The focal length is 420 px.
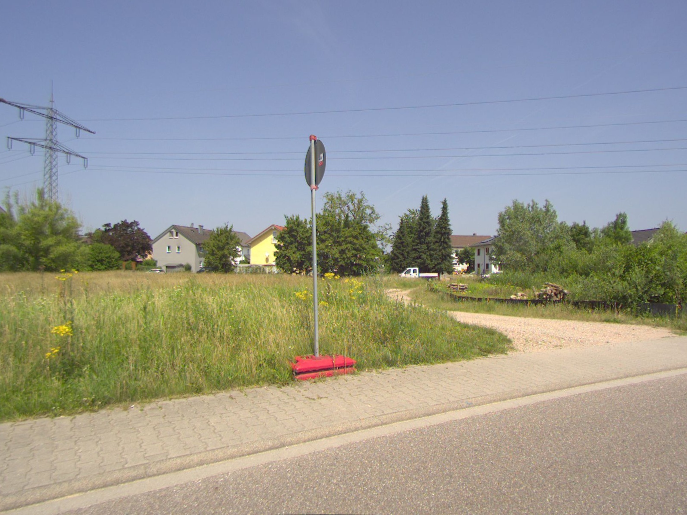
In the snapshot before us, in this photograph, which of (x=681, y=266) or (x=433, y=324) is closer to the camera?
(x=433, y=324)

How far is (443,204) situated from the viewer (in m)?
71.0

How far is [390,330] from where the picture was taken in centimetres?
709

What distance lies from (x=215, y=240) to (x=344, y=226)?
795 inches

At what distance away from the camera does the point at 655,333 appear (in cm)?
888

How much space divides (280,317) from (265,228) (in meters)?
74.4

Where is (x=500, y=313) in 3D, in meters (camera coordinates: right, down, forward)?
(4.70, 1.62, 12.90)

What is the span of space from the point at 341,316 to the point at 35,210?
51.9 meters

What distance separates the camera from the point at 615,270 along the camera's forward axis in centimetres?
1197

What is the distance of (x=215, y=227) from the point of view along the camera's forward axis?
63.3 m

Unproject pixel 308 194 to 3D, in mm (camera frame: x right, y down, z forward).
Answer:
(-457, -774, 5391)

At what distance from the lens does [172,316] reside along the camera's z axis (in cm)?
596

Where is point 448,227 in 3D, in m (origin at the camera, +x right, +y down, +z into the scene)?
(17.40, -4.77, 70.85)

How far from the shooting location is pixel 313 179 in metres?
5.48

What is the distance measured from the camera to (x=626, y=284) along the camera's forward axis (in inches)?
464

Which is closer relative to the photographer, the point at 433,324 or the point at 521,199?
the point at 433,324

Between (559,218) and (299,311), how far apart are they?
43856mm

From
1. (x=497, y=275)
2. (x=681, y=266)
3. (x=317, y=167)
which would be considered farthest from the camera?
(x=497, y=275)

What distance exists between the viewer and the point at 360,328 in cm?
696

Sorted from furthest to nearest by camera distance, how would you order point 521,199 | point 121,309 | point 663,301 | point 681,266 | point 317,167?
1. point 521,199
2. point 681,266
3. point 663,301
4. point 121,309
5. point 317,167

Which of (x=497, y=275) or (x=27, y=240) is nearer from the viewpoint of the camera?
(x=497, y=275)

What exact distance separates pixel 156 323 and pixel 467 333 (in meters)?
5.11

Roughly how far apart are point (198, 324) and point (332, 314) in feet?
6.91
